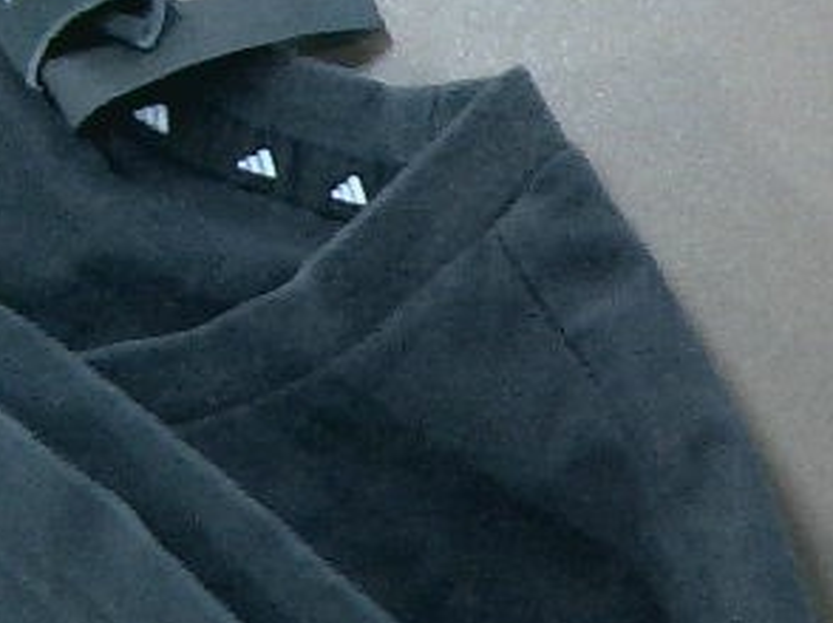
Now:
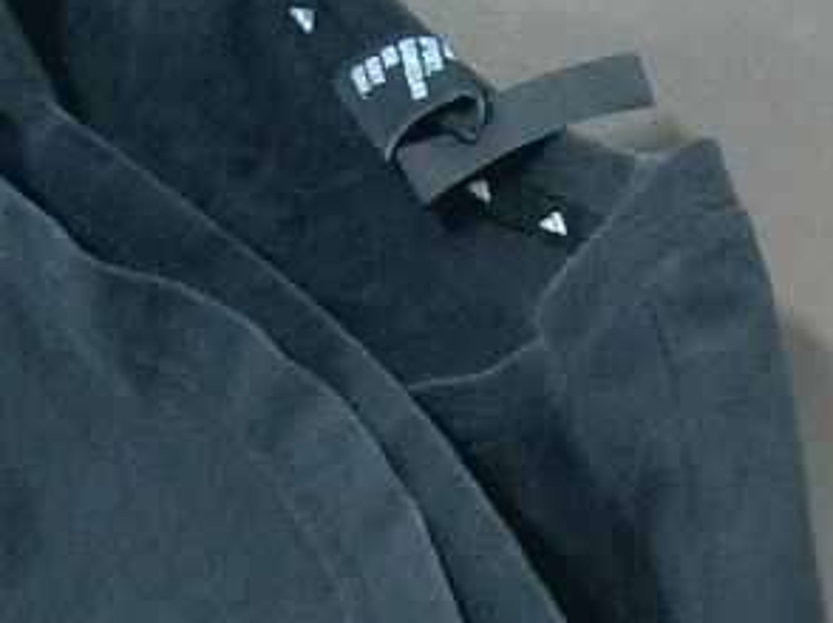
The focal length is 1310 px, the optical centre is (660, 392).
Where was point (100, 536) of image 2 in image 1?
out of view
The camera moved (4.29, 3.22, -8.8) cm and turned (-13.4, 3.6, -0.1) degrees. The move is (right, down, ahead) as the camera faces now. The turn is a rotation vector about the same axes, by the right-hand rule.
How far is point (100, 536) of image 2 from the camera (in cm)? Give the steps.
Match in image 1: out of view, so can't triangulate
Depth by eye ≈ 27.2 cm
